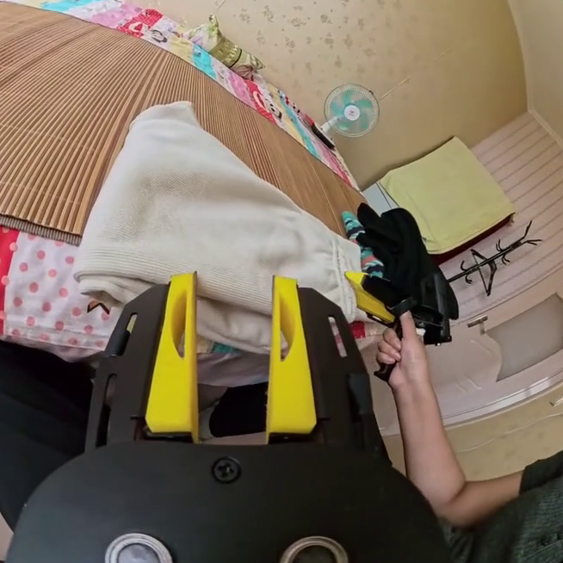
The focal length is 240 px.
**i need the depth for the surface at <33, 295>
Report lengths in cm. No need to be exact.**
About 16 cm

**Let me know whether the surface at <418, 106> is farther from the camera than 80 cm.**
Yes

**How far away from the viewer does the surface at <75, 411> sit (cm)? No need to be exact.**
About 20 cm

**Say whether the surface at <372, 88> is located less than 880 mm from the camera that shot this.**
No

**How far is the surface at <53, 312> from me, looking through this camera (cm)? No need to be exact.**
About 18 cm

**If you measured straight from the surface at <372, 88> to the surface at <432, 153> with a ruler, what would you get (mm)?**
About 981 mm

